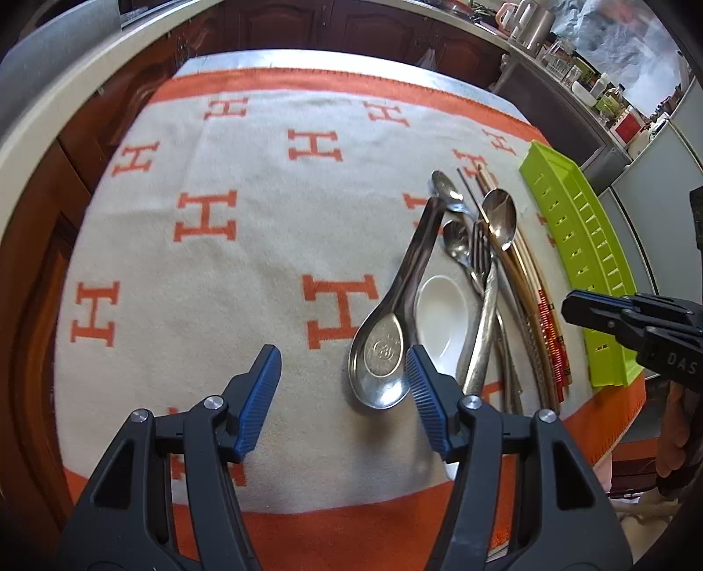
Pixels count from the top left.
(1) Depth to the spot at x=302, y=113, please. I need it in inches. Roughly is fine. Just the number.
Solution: 9
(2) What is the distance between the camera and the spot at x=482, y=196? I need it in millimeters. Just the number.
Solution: 234
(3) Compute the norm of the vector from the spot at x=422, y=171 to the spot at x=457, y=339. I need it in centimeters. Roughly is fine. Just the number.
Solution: 15
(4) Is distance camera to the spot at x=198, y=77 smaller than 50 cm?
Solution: Yes
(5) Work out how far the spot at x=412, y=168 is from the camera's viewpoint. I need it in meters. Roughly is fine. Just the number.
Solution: 0.23
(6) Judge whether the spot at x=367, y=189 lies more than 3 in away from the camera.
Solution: Yes
